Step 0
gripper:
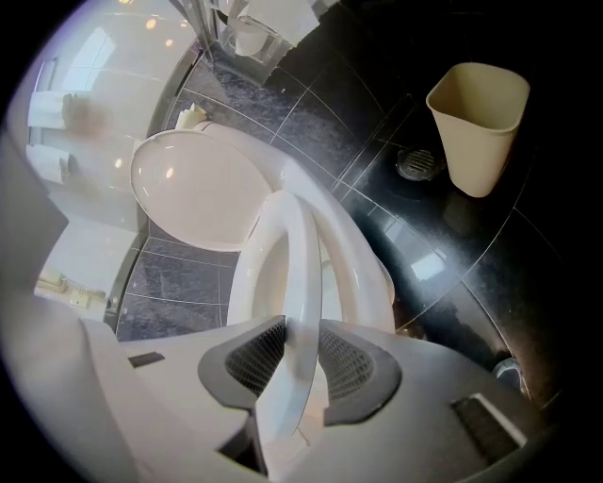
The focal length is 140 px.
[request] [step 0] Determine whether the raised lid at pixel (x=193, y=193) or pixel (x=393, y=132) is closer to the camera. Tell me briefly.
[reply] The raised lid at pixel (x=193, y=193).
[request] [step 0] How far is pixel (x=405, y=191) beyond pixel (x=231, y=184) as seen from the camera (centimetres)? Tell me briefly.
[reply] Looks like 12.1 centimetres.
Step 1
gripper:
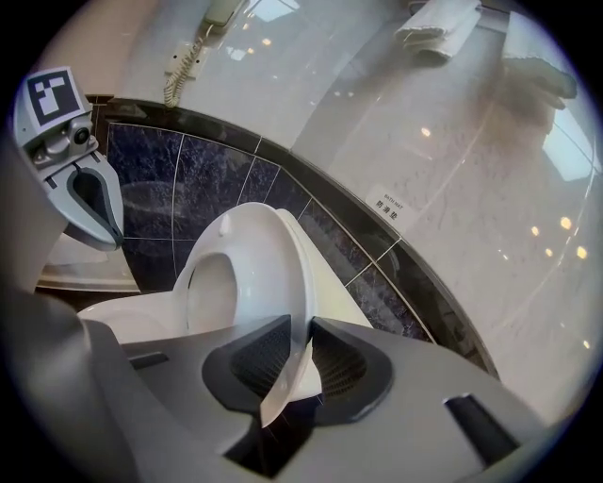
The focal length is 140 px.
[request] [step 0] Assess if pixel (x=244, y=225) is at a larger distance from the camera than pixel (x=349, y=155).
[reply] no
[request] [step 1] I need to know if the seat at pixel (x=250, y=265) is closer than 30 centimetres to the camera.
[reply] yes
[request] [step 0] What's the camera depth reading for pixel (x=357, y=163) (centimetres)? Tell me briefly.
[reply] Maybe 66.6 centimetres.
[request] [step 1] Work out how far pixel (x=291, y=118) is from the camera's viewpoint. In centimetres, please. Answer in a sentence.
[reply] It's about 37.0 centimetres away.
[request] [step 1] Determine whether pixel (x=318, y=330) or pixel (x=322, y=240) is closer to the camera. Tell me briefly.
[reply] Pixel (x=318, y=330), by the look of it.
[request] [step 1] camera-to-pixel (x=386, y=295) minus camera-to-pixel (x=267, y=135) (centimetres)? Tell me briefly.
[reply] Around -15.2 centimetres, I think.
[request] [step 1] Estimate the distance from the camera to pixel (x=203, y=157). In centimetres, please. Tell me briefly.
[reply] 33.9 centimetres or so.
